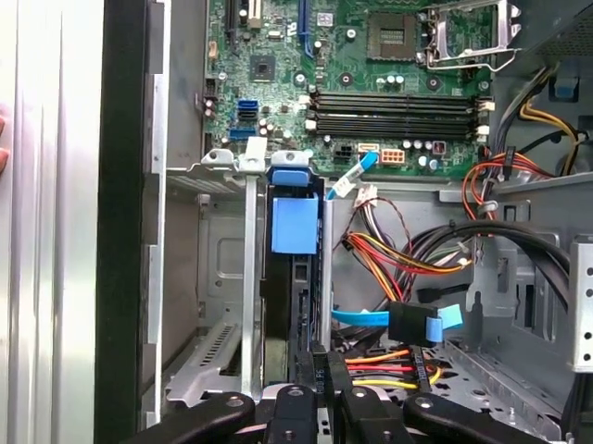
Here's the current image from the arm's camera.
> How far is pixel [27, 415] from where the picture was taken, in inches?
approximately 13.4 in
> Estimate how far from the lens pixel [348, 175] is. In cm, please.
approximately 27.0 cm
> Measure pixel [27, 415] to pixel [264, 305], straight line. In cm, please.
approximately 31.8 cm
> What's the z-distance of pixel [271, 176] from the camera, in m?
approximately 0.179 m
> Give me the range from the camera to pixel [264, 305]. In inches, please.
approximately 7.2 in
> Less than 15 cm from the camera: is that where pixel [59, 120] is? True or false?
false
